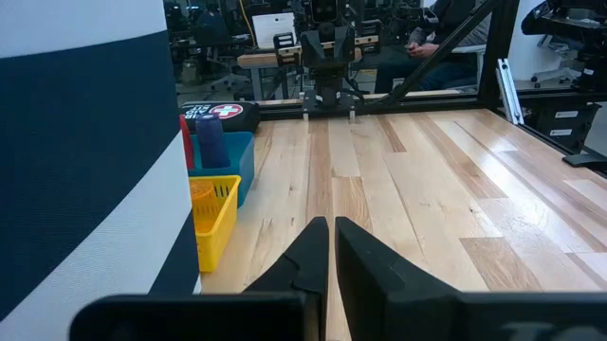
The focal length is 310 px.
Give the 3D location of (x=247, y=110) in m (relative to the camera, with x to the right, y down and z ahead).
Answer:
(-0.119, -0.129, 0.623)

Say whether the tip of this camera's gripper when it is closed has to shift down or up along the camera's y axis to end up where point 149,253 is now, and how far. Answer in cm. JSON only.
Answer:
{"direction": "down", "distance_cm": 3.1}

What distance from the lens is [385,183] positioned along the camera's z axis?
442 millimetres

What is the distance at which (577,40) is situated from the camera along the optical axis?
0.692 meters

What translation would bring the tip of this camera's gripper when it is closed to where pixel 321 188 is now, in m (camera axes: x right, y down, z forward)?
(0.012, 0.002, 0.333)

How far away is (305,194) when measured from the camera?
1.416 feet

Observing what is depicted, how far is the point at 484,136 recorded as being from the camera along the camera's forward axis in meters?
0.561

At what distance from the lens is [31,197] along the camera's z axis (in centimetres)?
9.9

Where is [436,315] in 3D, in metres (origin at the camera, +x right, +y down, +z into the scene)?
(0.017, 0.019, 0.040)

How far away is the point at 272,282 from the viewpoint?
0.061 metres

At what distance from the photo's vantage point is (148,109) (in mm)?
175

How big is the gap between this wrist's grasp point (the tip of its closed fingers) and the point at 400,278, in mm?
48

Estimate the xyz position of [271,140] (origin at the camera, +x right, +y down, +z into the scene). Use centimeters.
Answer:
(-6.9, -6.8, 62.5)

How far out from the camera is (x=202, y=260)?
29.7 cm

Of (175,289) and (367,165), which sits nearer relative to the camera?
(175,289)

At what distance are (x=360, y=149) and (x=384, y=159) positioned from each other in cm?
5.7

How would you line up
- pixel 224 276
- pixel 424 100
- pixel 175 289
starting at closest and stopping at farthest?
pixel 175 289 → pixel 224 276 → pixel 424 100

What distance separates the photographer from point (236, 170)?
0.381 meters

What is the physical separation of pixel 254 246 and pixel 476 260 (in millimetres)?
229

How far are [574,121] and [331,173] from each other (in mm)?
622

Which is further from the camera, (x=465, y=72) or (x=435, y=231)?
(x=465, y=72)

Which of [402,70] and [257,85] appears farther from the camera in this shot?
[402,70]

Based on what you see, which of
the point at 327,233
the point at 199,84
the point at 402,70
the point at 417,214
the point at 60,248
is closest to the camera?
the point at 327,233

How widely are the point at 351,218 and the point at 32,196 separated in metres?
0.314

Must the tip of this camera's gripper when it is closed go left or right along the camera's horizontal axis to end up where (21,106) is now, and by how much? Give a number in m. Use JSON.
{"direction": "left", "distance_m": 0.096}

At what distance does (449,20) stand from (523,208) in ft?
6.577

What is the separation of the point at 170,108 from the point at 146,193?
6.3 centimetres
